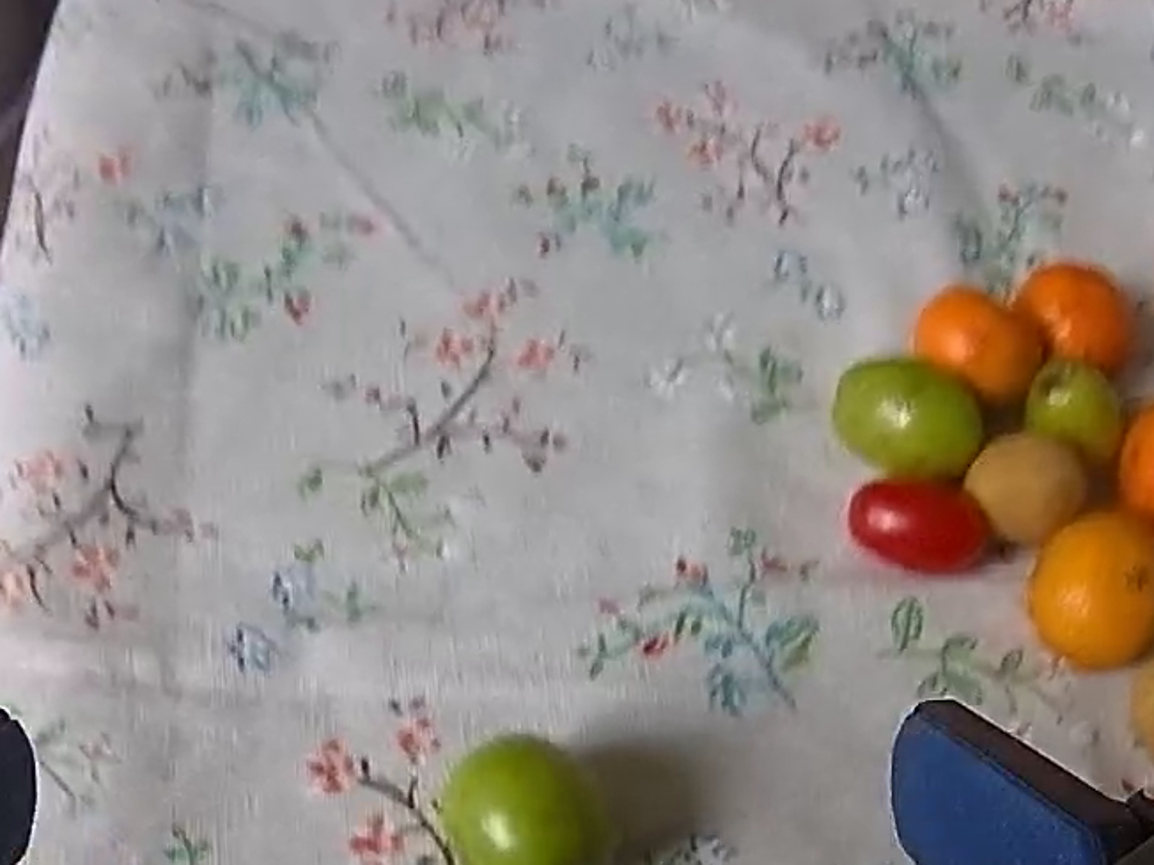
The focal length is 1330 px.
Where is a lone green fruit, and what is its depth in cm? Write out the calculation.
Pixel: (522, 818)
Opposite edges: (451, 851), (600, 789)
Apparent size = sqrt((600 - 451)^2 + (851 - 789)^2) = 161 px
Physical size: about 2.9 cm
Depth = focal length * physical size / apparent size = 1330 * 2.9 / 161 = 24.0 cm
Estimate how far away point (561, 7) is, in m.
0.411
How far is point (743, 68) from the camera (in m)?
0.394
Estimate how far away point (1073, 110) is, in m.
0.387
